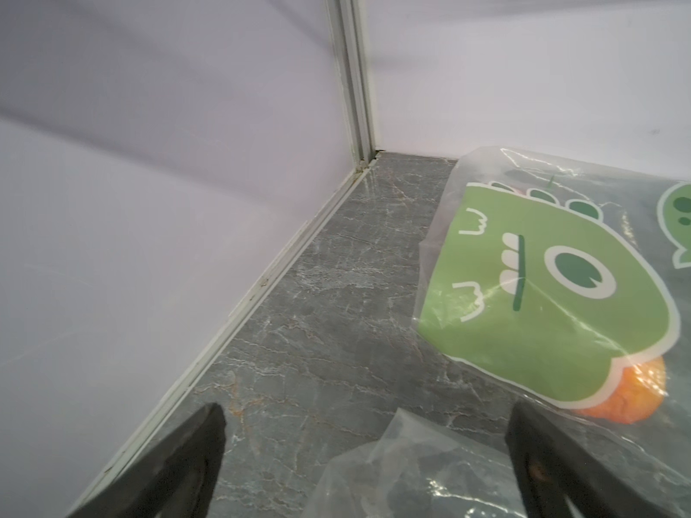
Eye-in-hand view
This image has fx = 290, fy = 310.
Input: Work out how far the spot at pixel column 156, row 59 is from the camera's viewpoint. In centimetres, please. Answer in JSON.
Output: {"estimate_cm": 27.2}
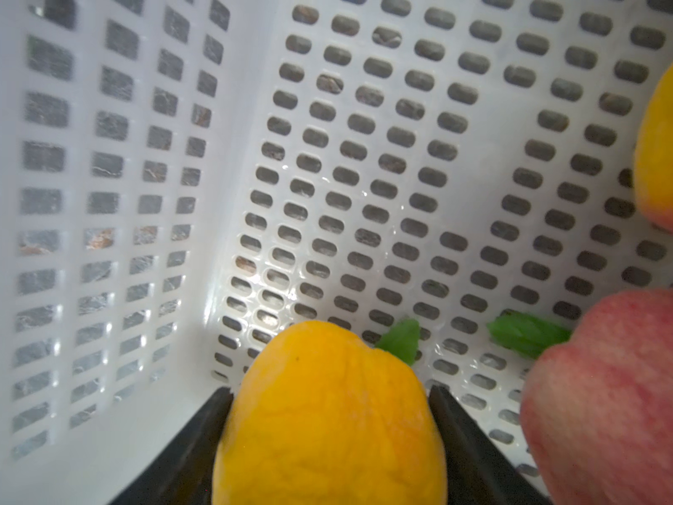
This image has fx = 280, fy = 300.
Input: Work out how far the spot at pixel column 334, row 412 is from the camera's viewpoint. In centimetres, please. Answer in JSON.
Output: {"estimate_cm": 7.1}
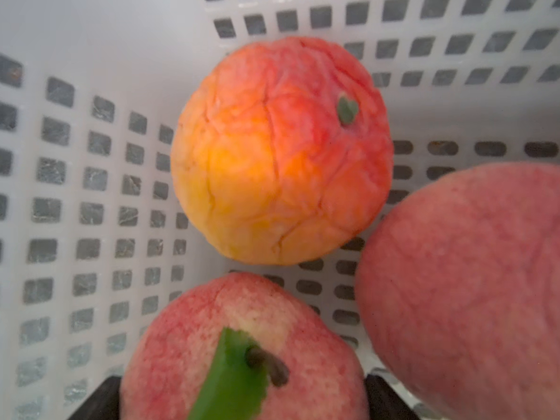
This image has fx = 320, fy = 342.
Input: Work out how far the spot at pixel column 257, row 357 is from the camera's viewpoint. In centimetres, please. Answer in JSON.
Output: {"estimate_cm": 7.5}
